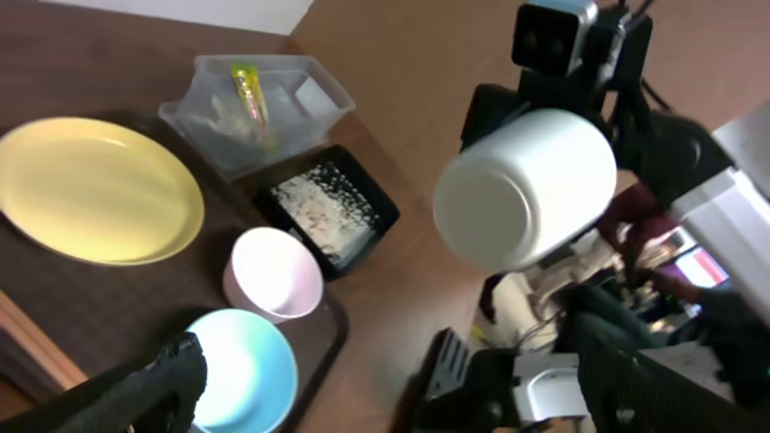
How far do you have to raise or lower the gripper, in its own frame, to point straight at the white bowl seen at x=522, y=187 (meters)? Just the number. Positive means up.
0.011
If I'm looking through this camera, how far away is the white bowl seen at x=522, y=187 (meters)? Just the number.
0.164
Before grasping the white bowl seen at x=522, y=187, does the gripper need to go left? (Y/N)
N
